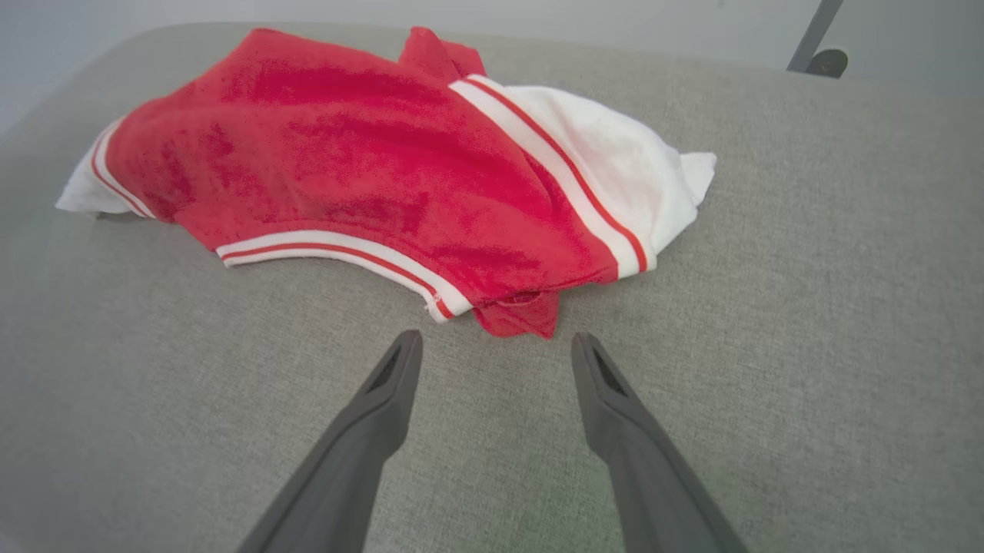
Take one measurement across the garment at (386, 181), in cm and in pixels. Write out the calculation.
Real size ≈ 13.4 cm
Edge pixels: (365, 266), (426, 30)
Size in the image = √((426 - 365)² + (266 - 30)²) = 244 px
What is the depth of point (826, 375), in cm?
16.9
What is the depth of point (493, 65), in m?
0.31
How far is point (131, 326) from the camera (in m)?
0.23
